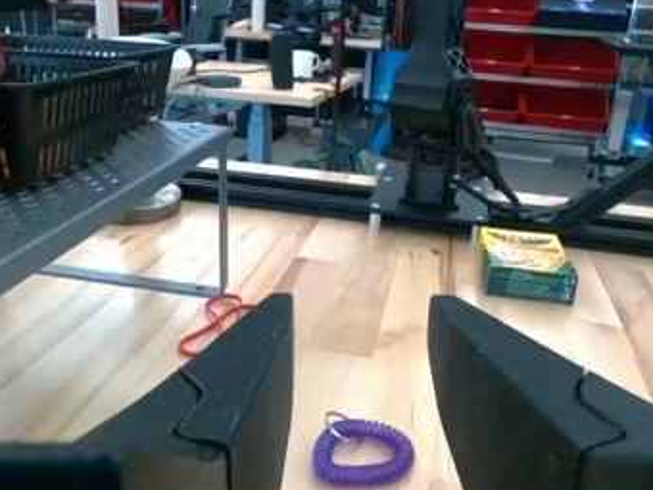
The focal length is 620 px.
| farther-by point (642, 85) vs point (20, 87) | 325.5 cm |
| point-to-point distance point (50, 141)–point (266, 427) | 26.2 cm |
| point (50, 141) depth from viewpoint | 29.5 cm |
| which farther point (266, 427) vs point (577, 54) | point (577, 54) |
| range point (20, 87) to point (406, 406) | 27.3 cm |
